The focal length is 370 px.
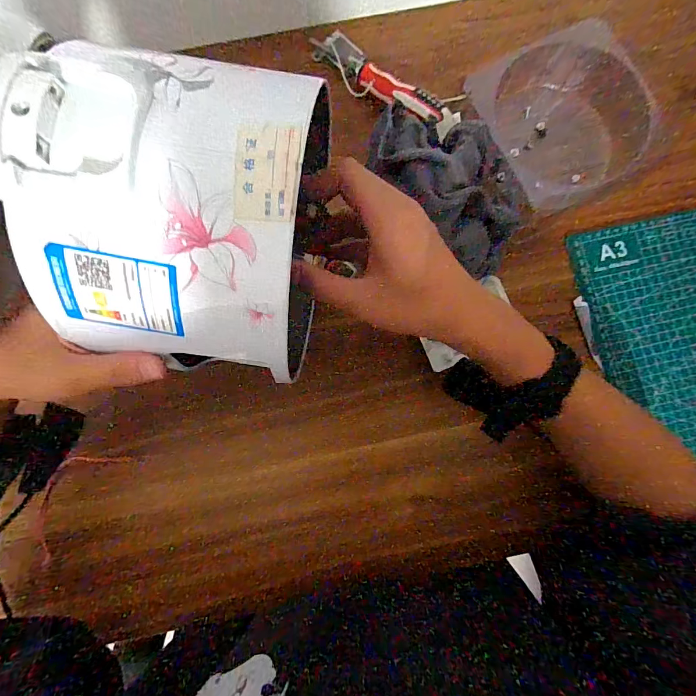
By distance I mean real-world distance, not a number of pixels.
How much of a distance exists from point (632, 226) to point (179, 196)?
0.451 metres

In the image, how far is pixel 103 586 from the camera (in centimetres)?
28.5

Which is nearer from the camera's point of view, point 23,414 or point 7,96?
point 7,96

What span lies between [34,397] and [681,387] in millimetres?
588

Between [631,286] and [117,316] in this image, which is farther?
[631,286]

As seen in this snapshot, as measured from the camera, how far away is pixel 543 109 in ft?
1.375

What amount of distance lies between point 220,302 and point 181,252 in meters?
0.030

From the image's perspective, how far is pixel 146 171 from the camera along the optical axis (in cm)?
17.1

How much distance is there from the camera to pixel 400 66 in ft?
1.393

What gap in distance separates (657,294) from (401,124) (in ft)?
1.035

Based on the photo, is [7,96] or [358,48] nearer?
[7,96]

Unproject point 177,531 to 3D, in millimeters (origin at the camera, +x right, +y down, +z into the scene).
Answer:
(-155, 166, 323)

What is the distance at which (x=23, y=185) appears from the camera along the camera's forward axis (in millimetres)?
168

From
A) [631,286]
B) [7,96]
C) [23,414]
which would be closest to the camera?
[7,96]

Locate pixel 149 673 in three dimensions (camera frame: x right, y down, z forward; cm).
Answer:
(-15.3, 25.0, 27.1)

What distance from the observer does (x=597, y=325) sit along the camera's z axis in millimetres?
387

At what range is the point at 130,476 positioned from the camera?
31.7 centimetres

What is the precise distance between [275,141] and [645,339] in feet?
1.348

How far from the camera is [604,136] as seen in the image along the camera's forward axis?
0.414m

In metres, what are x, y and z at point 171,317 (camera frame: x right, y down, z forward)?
(-0.098, -0.016, 0.201)

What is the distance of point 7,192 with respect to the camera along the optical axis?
0.559 ft

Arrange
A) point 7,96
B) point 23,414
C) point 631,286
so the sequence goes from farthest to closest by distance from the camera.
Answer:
point 631,286 → point 23,414 → point 7,96

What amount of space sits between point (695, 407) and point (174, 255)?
492 mm
